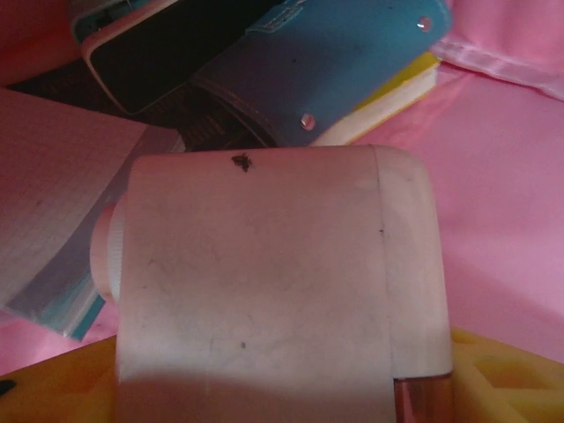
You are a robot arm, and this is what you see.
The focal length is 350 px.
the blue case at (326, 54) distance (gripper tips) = 5.0 in
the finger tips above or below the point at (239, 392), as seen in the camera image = above
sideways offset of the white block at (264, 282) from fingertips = left: 0.2 in
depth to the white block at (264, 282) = 2.5 in
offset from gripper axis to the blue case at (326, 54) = right: 0.7 in; up: 2.7 in
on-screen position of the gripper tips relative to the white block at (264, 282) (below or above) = below
